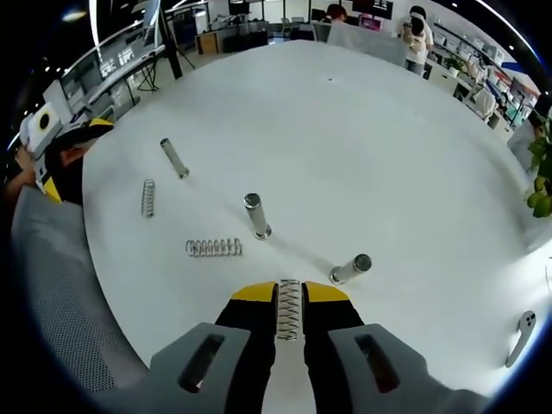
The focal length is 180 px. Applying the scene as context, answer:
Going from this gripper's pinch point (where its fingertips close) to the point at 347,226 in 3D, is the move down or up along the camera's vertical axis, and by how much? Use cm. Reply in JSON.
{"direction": "up", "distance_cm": 4.0}

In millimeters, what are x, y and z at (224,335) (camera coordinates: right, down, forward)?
(-22, 49, 53)

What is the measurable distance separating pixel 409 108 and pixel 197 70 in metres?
0.683

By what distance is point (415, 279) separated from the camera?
5.33 inches

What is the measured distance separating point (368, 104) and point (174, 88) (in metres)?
0.531

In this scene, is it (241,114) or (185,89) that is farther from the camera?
(185,89)

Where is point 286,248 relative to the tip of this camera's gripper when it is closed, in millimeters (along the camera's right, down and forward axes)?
(-1, -22, 34)

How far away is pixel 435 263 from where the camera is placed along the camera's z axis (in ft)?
0.459

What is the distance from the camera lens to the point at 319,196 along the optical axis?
187 millimetres

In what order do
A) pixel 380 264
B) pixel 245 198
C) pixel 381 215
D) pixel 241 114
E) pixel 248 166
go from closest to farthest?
pixel 245 198, pixel 380 264, pixel 381 215, pixel 248 166, pixel 241 114

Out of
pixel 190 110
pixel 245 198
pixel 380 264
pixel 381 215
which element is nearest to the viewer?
pixel 245 198

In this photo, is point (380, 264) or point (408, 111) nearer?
point (380, 264)

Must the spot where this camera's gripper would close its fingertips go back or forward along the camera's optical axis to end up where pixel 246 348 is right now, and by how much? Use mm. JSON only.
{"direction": "back", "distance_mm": 78}

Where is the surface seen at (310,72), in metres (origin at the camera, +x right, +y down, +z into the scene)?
(0.069, -0.340, 0.388)

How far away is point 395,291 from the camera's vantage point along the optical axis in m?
0.132

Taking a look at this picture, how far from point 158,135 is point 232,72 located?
0.298m

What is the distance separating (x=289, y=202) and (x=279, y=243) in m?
0.044

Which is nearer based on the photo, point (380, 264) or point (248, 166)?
point (380, 264)

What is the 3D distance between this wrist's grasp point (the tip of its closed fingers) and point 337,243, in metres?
0.062

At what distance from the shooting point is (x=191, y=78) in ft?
1.404

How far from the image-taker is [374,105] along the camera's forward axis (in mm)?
297

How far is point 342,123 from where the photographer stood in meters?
0.256

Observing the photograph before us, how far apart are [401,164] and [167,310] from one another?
325mm

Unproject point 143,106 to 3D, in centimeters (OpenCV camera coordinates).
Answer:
(-41.5, -28.7, 36.8)

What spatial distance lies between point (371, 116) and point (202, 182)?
0.292m

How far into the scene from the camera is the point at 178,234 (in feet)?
0.551

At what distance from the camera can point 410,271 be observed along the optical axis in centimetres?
14.0
